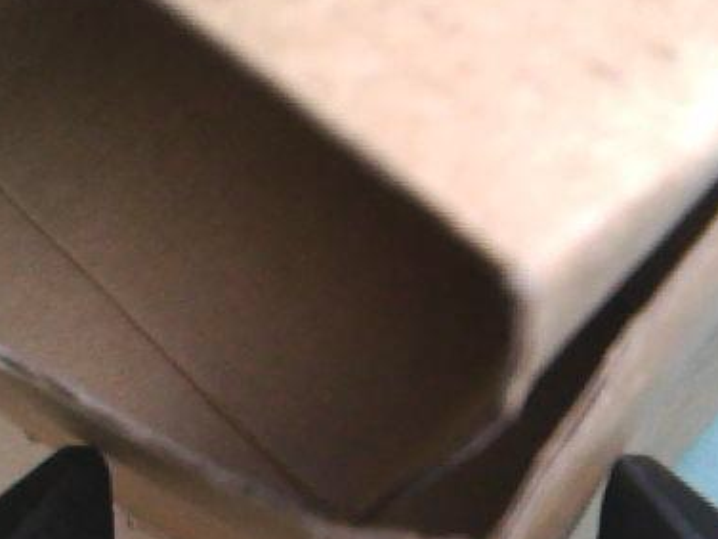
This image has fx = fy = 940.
Q1. What is the distance between the camera and the spot at pixel (258, 465) (inches)? Just the number.
A1. 9.5

Q2. the camera and the spot at pixel (77, 339) less than 4 in apart?
A2. no

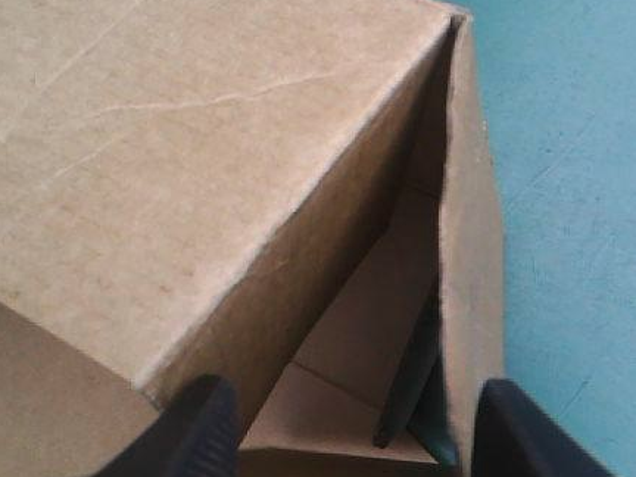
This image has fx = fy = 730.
Q3. What is the distance between the camera and the spot at pixel (622, 314) (inches)? Just the number.
A3. 12.4

Q4. the camera and the spot at pixel (30, 393) less than 30 in apart?
A4. yes

